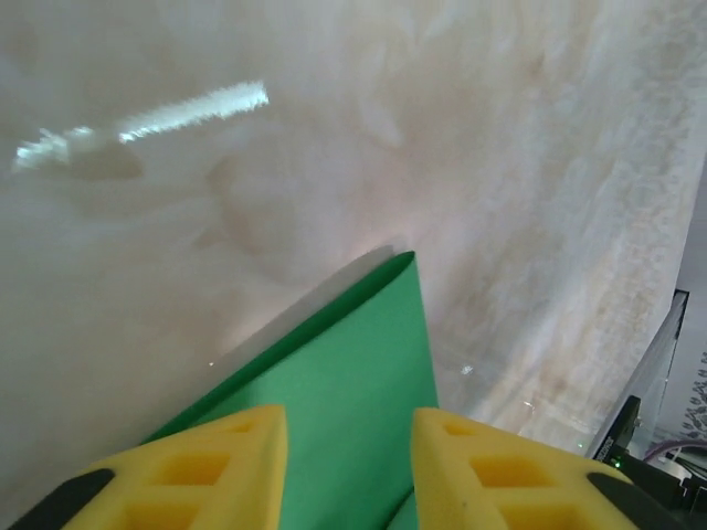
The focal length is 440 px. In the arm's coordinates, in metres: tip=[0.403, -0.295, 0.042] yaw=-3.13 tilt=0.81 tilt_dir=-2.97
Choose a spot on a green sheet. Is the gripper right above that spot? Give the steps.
Green sheet: at (349, 374)
Where the gripper would land: (285, 384)
Error right in the image: about 0.023 m
Error up in the image: about -0.007 m (measured parallel to the ground, though from here the point appears above the landing spot)
Image right, in the arm's axes = (cos(yaw), sin(yaw)) = (cos(-3.13), sin(-3.13)) = (-1.000, -0.012)
Image up, in the arm's axes = (-sin(yaw), cos(yaw)) = (0.012, -1.000)
Move = error right * image right + error up * image up = 0.023 * (-1.000, -0.012) + (-0.007) * (0.012, -1.000) = (-0.023, 0.007) m
Goal = tip + move = (0.403, -0.295) + (-0.023, 0.007) = (0.380, -0.288) m
Distance to move = sqrt((-0.023)^2 + 0.007^2) = 0.024 m
Lined up (within 0.02 m)? 0.024 >= 0.02, so no
